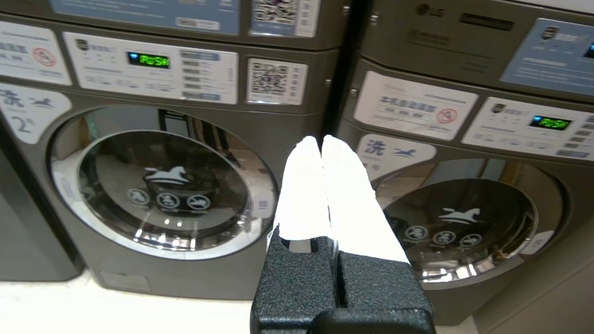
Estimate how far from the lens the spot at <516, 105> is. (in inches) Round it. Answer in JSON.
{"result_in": 23}
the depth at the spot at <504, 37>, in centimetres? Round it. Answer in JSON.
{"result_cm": 49}
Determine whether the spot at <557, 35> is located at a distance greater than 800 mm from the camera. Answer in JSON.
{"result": false}
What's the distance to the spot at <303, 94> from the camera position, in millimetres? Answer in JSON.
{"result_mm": 622}
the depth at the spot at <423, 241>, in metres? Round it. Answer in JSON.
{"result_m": 0.90}
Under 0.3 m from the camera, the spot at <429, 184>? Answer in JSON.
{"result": false}
